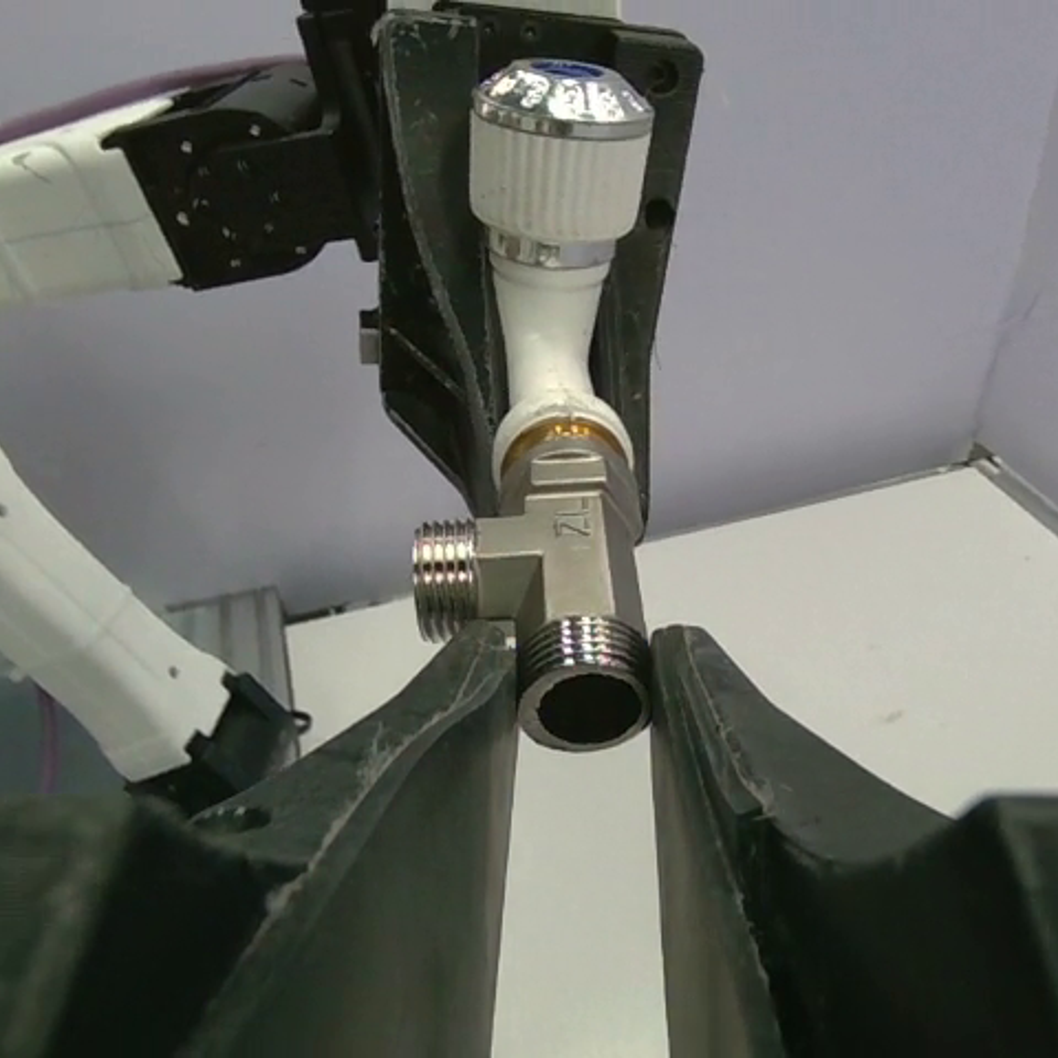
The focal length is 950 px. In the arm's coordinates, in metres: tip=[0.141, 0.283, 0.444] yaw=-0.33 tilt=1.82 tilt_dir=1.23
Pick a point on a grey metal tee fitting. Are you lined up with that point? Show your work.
Grey metal tee fitting: pixel (534, 567)
Going straight down, the gripper lands at: (585, 641)
Error right in the image: about -0.009 m
Error up in the image: about 0.011 m
Image right, in the arm's axes = (cos(yaw), sin(yaw)) = (cos(-0.33), sin(-0.33)) = (0.946, -0.324)
Image up, in the arm's axes = (-sin(yaw), cos(yaw)) = (0.324, 0.946)
Move = error right * image right + error up * image up = -0.009 * (0.946, -0.324) + 0.011 * (0.324, 0.946) = (-0.005, 0.013) m
Goal = tip + move = (0.141, 0.283) + (-0.005, 0.013) = (0.136, 0.296) m
Length of the move = sqrt((-0.005)^2 + 0.013^2) = 0.014 m
Lined up (within 0.02 m)? 0.014 < 0.02, so yes
